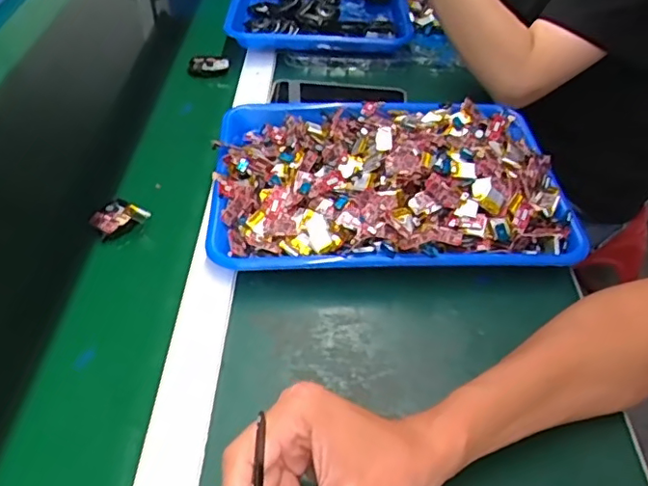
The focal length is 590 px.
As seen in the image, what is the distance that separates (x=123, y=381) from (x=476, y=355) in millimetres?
272

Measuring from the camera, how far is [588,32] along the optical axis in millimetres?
643

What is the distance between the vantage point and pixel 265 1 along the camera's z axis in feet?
2.80

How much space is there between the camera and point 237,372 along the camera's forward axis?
0.44 meters

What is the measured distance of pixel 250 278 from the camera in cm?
49.3

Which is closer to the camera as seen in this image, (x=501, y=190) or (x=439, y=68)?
(x=501, y=190)

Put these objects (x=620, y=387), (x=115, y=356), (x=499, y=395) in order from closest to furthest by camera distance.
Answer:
(x=499, y=395)
(x=620, y=387)
(x=115, y=356)

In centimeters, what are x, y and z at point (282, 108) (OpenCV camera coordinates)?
(-4.6, -14.8, 64.7)

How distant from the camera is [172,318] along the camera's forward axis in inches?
19.66

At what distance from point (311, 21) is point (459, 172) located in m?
0.38

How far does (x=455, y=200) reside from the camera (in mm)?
503

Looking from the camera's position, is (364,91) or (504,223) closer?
(504,223)

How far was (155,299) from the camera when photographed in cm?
51.5

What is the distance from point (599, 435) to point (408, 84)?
489mm

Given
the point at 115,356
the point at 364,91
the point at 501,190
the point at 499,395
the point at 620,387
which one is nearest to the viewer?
the point at 499,395

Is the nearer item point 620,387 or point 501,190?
point 620,387

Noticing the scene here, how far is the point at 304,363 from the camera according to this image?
1.474 ft

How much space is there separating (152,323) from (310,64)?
438 millimetres

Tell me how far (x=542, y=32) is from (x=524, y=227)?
0.928ft

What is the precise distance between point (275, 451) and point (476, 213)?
11.21 inches

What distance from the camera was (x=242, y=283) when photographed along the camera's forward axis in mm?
490

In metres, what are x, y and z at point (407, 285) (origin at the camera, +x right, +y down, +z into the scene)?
(0.071, 0.036, 0.498)

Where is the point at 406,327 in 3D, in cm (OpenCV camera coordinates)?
(6.7, 6.8, 47.6)
